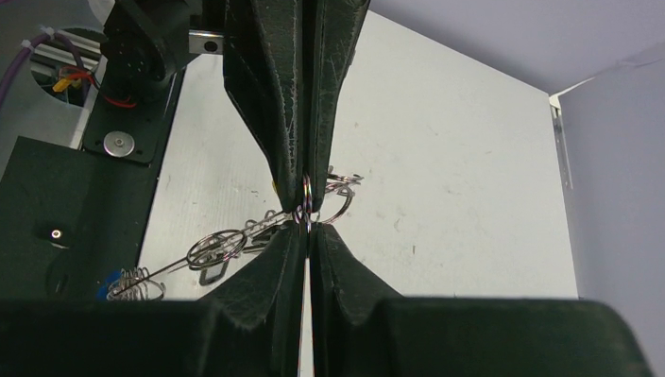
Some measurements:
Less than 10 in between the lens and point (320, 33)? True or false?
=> true
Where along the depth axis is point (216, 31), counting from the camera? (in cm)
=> 18.3 cm
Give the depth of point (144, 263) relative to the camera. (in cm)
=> 40.5 cm
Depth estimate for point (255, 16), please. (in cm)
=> 13.8 cm
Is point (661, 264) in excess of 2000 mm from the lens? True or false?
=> false
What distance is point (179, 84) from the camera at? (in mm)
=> 482 mm
